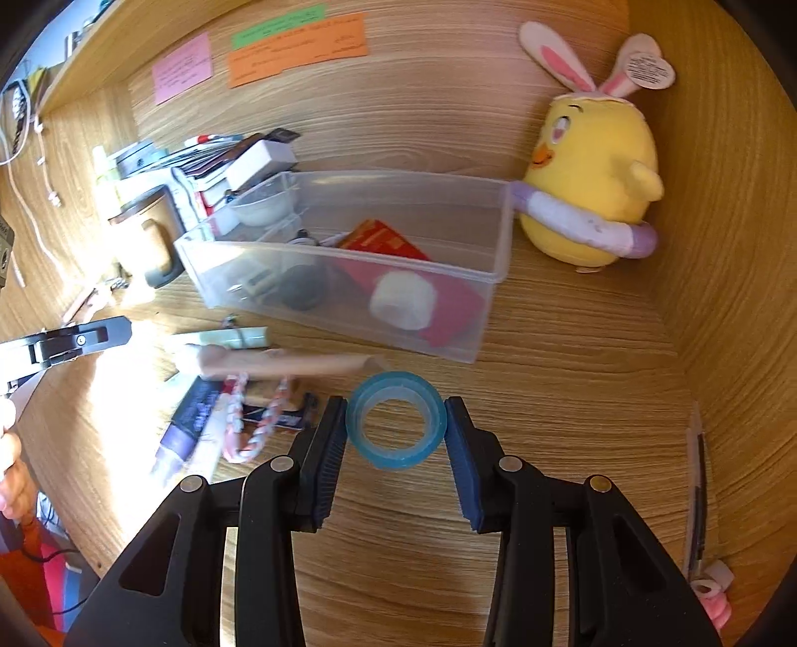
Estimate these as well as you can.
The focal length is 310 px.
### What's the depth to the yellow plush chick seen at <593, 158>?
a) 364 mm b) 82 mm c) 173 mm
c

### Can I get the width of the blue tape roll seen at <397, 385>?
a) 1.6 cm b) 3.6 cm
b

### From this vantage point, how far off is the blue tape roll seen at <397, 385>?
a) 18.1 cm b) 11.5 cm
b

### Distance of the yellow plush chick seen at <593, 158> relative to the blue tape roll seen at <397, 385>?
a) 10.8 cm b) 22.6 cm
b

